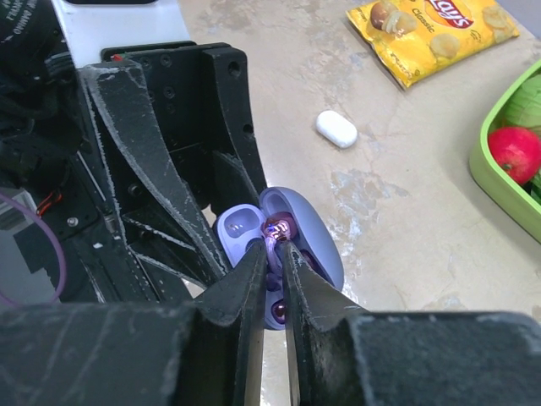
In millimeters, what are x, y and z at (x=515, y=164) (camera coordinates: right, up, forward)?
(302, 55, 416)

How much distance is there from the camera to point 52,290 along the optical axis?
0.448 meters

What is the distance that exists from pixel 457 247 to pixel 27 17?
0.507 metres

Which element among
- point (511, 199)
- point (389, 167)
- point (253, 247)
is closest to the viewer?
point (253, 247)

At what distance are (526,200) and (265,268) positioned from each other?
0.408 meters

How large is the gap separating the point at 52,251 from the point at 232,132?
422mm

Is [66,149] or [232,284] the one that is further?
[66,149]

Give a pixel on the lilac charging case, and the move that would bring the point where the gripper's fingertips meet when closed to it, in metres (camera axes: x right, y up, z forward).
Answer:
(312, 241), offset (0.017, 0.004, -0.005)

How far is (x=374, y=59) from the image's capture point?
0.550m

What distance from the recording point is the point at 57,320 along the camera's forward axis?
3.3 centimetres

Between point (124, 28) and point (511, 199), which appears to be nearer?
point (124, 28)

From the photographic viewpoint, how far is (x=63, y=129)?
24.6cm

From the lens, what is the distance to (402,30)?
20.94 inches

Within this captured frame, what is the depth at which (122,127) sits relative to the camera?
13.7 centimetres

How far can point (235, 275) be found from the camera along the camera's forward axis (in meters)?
0.103

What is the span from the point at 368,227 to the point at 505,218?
0.201 m

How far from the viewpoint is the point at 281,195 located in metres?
0.151

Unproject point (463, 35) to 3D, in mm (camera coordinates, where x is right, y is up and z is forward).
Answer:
(301, 278, 530)
